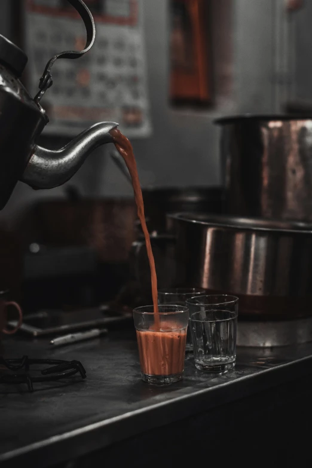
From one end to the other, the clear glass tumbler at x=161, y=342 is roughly nine centimetres.
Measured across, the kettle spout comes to three centimetres.
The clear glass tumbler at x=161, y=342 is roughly five centimetres across.
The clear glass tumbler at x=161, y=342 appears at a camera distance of one hundred four centimetres.
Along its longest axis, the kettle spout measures twelve centimetres.
